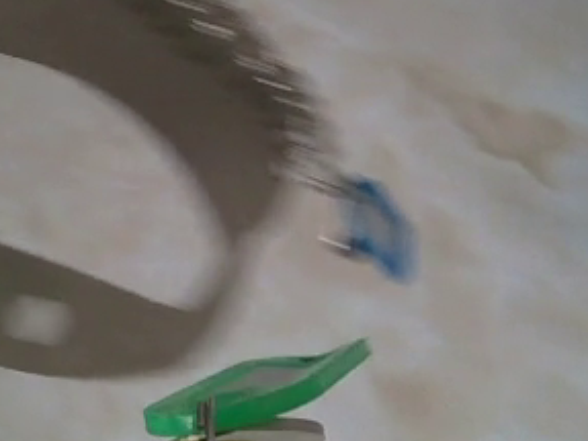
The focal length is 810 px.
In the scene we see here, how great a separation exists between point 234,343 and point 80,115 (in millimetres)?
163

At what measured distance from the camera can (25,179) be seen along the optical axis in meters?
0.446

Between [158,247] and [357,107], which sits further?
[158,247]

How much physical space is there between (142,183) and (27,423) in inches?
5.36

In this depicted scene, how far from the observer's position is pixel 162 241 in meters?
0.397

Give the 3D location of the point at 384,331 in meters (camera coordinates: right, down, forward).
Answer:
(0.036, 0.045, 0.341)

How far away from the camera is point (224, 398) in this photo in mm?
92

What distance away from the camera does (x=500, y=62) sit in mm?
348

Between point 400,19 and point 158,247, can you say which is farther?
point 158,247

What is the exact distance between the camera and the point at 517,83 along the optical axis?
0.343m

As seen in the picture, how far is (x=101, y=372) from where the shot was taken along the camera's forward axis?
394mm

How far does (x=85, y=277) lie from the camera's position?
1.351 ft

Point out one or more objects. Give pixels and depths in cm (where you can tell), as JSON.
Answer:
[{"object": "blue tag", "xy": [378, 232], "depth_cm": 35.2}, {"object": "keyring", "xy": [257, 390]}]

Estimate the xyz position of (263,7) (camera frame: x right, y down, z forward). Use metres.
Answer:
(-0.016, -0.108, 0.406)

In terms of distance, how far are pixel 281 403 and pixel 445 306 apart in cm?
24.8

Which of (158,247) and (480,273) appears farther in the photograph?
(158,247)

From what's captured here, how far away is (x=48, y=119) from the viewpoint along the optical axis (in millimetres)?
450

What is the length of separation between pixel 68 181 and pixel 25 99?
2.68 inches
